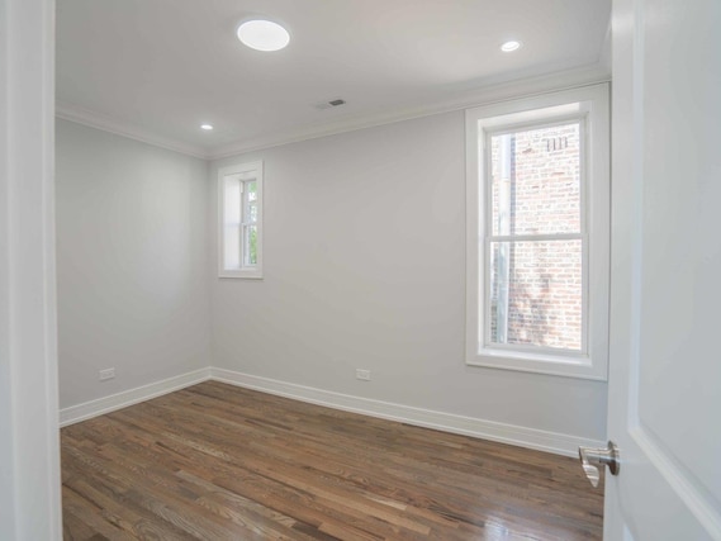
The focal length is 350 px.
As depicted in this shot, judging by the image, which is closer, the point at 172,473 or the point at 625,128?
the point at 625,128

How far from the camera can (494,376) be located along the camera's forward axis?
9.43 ft

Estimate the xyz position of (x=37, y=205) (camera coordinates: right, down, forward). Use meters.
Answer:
(-0.53, -0.11, 0.56)

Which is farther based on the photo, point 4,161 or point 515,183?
point 515,183

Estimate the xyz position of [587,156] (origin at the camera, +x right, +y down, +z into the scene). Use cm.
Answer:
(170, -86, 273)

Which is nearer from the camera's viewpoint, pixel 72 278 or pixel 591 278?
pixel 591 278

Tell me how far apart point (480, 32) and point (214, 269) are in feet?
11.8

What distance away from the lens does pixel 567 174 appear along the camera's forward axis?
2.80m

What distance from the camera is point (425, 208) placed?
3.10 meters

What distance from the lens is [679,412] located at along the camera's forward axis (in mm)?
508

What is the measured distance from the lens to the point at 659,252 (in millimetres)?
573

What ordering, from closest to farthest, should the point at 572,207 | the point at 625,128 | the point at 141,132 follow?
the point at 625,128
the point at 572,207
the point at 141,132

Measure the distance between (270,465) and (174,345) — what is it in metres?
2.20

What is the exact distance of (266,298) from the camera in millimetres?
3926

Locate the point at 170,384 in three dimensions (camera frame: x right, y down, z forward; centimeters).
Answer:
(-215, 129, 387)

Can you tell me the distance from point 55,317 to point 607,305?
9.66 ft

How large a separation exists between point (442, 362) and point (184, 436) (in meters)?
2.23

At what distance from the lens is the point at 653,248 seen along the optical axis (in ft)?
1.95

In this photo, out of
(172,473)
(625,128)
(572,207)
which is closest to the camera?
(625,128)

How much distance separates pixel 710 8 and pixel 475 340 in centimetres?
268

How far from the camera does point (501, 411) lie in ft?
9.36

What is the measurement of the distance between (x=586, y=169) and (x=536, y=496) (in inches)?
90.2

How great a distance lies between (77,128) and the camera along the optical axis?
3.09 metres
